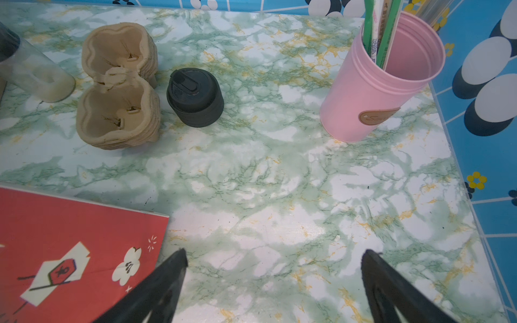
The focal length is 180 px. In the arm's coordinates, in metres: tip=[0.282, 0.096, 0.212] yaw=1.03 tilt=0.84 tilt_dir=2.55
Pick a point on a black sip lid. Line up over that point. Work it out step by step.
Black sip lid: at (194, 97)
Where the gripper would land: (264, 241)
Gap right in the picture ≈ -0.117 m
Gap up in the picture ≈ 0.207 m
Picture right, in the arm's axes = (cos(yaw), sin(yaw)) = (cos(1.03), sin(1.03)) = (0.515, 0.857)
Picture up, in the arm's axes = (-sin(yaw), cos(yaw)) = (-0.857, 0.515)
Move = gap right * picture right + gap up * picture up = -0.117 * (0.515, 0.857) + 0.207 * (-0.857, 0.515) = (-0.238, 0.006) m
Target = tip + move = (0.282, 0.096) + (-0.238, 0.006) = (0.044, 0.102) m
Length of the move = sqrt((-0.238)^2 + 0.006^2) = 0.238 m
Lined up before moving (within 0.02 m)? 0.238 >= 0.02, so no
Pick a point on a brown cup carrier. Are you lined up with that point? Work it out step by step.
Brown cup carrier: at (117, 119)
Where the gripper would land: (264, 241)
Gap right in the picture ≈ -0.253 m
Gap up in the picture ≈ 0.182 m
Picture right, in the arm's axes = (cos(yaw), sin(yaw)) = (cos(1.03), sin(1.03)) = (0.515, 0.857)
Picture up, in the arm's axes = (-sin(yaw), cos(yaw)) = (-0.857, 0.515)
Move = gap right * picture right + gap up * picture up = -0.253 * (0.515, 0.857) + 0.182 * (-0.857, 0.515) = (-0.286, -0.123) m
Target = tip + move = (0.282, 0.096) + (-0.286, -0.123) = (-0.004, -0.027) m
Length of the move = sqrt((-0.286)^2 + (-0.123)^2) = 0.311 m
Lined up (within 0.02 m)? 0.311 >= 0.02, so no
